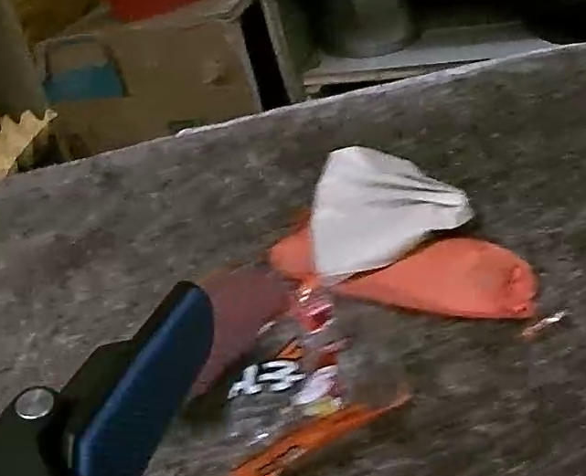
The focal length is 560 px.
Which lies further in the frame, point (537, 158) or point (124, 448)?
point (537, 158)

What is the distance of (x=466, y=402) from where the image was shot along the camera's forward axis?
221 mm

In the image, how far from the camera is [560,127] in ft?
1.122

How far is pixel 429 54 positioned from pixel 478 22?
0.439 ft

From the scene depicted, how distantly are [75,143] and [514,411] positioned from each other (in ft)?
2.596

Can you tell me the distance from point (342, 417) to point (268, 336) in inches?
2.52

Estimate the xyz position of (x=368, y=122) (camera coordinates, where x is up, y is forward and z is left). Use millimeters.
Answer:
(83, 401, -54)

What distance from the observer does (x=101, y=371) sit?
9.1 centimetres

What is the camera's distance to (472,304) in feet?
0.825

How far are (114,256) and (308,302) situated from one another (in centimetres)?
16.6

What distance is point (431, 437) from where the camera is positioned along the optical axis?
0.215 metres

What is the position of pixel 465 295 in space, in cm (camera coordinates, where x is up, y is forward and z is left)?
(-2.8, 25.5, -7.9)

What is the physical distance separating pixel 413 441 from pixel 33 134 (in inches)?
28.06

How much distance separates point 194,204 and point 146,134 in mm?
456

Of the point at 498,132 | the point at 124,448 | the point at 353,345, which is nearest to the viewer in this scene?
the point at 124,448

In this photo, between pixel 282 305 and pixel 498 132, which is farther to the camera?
pixel 498 132

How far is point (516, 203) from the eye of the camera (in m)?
0.301

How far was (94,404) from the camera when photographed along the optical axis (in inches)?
3.27

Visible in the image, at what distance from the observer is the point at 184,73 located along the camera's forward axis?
0.711 m

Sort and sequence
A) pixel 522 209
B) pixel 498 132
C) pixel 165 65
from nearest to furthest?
pixel 522 209, pixel 498 132, pixel 165 65

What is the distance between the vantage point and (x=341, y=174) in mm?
317

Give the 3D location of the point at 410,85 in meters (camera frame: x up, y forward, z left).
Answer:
(0.120, 0.427, -0.091)
